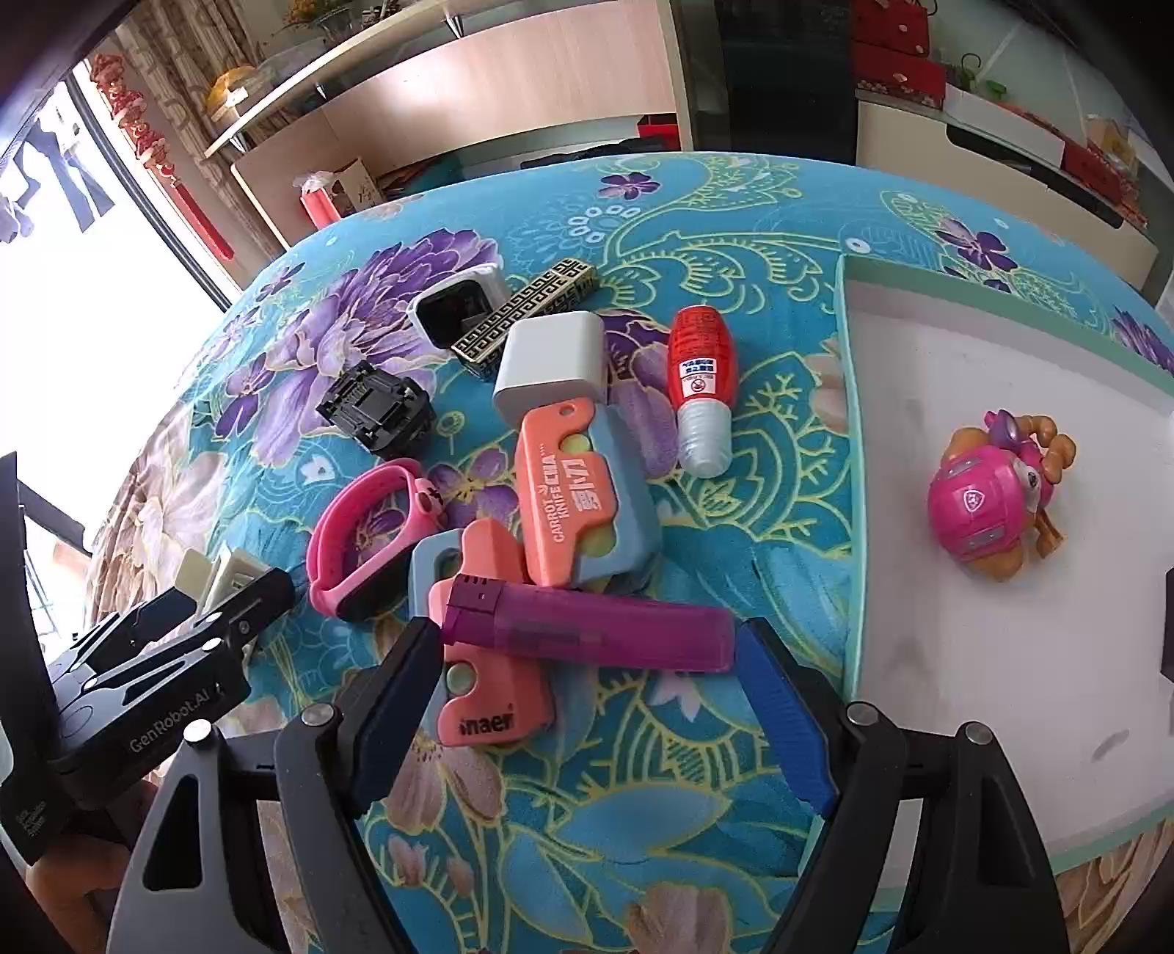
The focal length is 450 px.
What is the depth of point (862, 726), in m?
0.07
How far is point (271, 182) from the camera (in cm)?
86.1
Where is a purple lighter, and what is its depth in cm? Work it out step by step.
Position in the image: (495, 614)
Edges: (585, 663), (594, 594)
Span in pixels = √((594 - 585)² + (663 - 594)²) = 70 px
Actual span ≈ 1.9 cm
Distance = focal length × actual span / span in pixels = 450 × 1.9 / 70 = 12.2 cm
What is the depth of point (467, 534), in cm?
14.1
